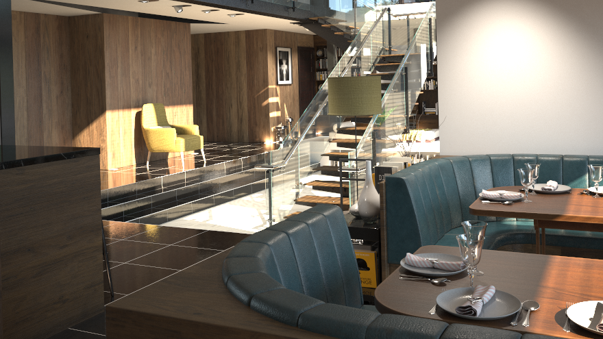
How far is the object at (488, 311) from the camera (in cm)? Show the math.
Edge pixels: (436, 299), (521, 308)
Actual size ~ 27.6 cm
Apparent size = sqrt((521 - 436)**2 + (308 - 299)**2) = 85 px
Focal length ~ 610 px
Depth = focal length * actual size / apparent size = 610 * 27.6 / 85 = 198.1 cm
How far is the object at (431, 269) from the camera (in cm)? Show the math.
Edge pixels: (400, 265), (465, 265)
Actual size ~ 25.4 cm
Apparent size = 465 - 400 = 65 px
Depth = focal length * actual size / apparent size = 610 * 25.4 / 65 = 238.4 cm
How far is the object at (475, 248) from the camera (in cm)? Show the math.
Edge pixels: (480, 220), (475, 275)
Actual size ~ 20.9 cm
Apparent size = sqrt((480 - 475)**2 + (275 - 220)**2) = 55 px
Depth = focal length * actual size / apparent size = 610 * 20.9 / 55 = 231.8 cm
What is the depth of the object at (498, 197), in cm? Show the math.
Edge pixels: (479, 195), (522, 198)
Actual size ~ 26.3 cm
Apparent size = sqrt((522 - 479)**2 + (198 - 195)**2) = 43 px
Depth = focal length * actual size / apparent size = 610 * 26.3 / 43 = 373.1 cm
